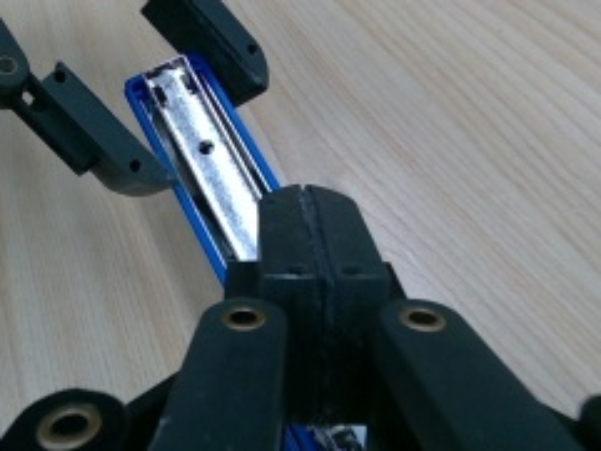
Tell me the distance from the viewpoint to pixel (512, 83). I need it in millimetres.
220
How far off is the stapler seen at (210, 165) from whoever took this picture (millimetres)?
136
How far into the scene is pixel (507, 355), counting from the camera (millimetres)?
161
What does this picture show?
Black robotic gripper parts surround a long blue and silver metal object above a light wood-grain surface.
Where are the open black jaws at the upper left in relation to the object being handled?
They are on either side of its far end.
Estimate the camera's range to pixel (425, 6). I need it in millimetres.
252
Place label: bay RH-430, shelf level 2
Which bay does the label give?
Bay RH-430
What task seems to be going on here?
Two grippers seem to be handling one object together, perhaps passing it from one to the other.
